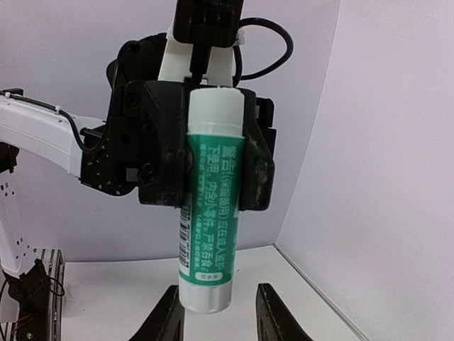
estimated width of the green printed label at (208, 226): 17 millimetres.
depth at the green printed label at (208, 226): 71 millimetres.
